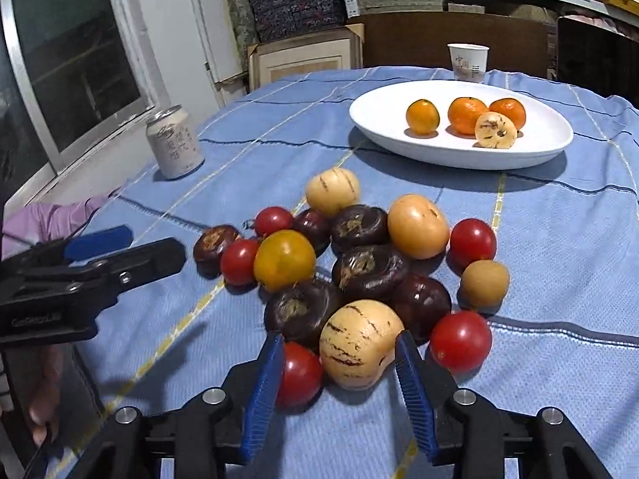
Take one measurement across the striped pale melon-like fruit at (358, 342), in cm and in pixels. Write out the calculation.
Actual size ≈ 4.0 cm
Edges: (332, 380), (385, 305)
Size in the image = √((385 - 332)² + (380 - 305)²) = 92 px
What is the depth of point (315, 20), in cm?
120.6
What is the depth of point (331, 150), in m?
0.323
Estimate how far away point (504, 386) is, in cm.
12.5
